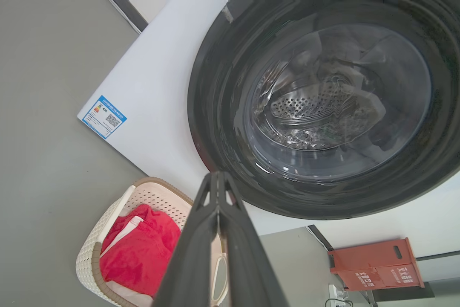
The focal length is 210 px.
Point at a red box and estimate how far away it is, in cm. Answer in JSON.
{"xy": [376, 264], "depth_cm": 105.1}
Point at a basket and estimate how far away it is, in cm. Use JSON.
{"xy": [140, 200], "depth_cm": 47.0}
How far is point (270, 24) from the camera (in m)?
0.287
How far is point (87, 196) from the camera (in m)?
0.466
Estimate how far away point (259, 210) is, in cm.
56.7
